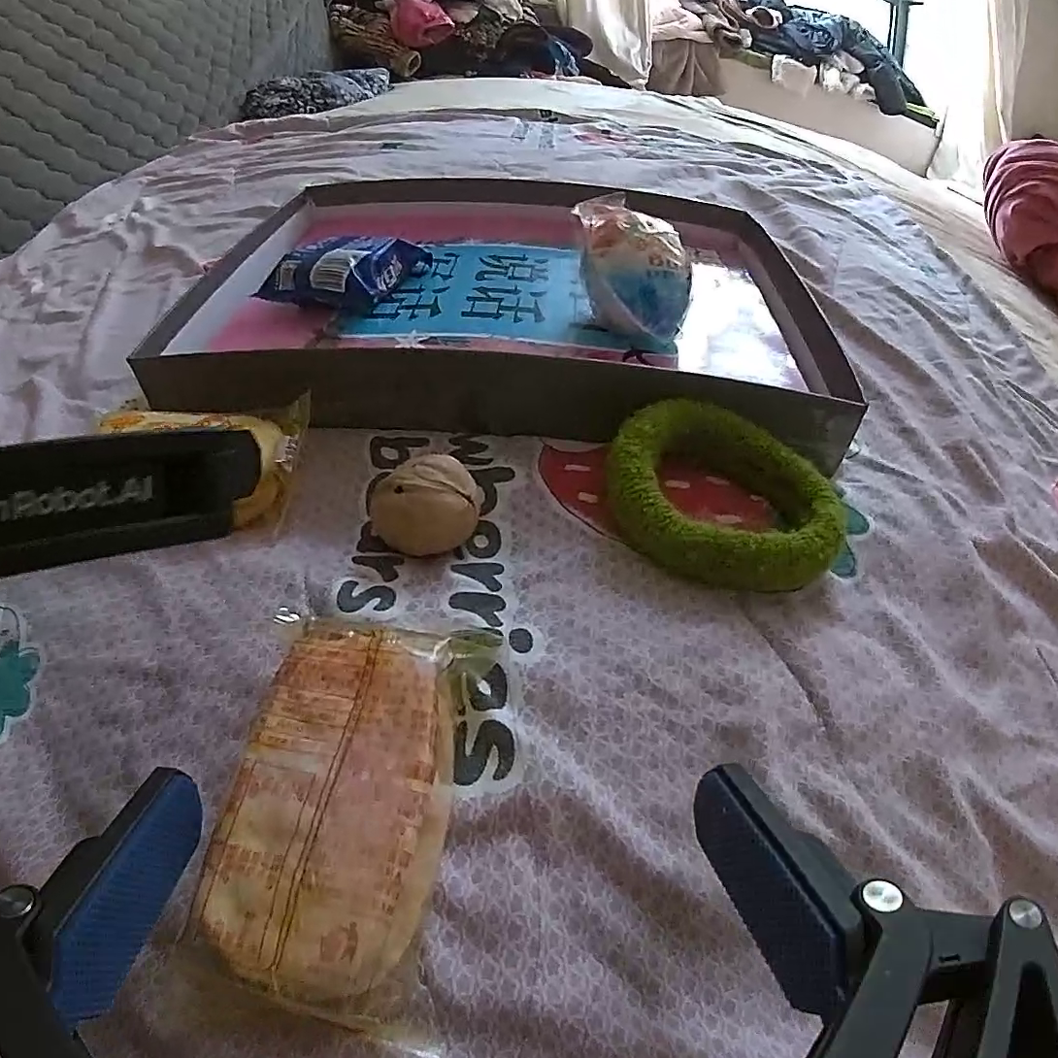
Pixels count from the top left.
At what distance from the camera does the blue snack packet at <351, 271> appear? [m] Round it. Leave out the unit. 0.25
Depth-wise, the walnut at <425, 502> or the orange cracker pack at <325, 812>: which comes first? orange cracker pack
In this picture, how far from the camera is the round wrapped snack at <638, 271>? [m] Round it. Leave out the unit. 0.22
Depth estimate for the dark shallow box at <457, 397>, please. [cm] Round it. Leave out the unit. 21
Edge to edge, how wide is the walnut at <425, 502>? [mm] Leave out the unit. 35
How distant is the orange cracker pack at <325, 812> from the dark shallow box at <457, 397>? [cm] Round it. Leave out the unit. 16
